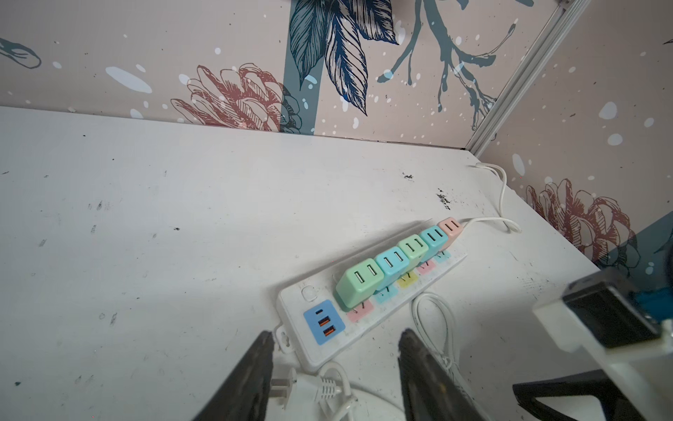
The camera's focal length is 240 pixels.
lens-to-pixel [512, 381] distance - 28.2 cm.
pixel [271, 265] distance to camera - 30.6 cm.
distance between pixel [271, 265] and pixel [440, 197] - 40.3 cm.
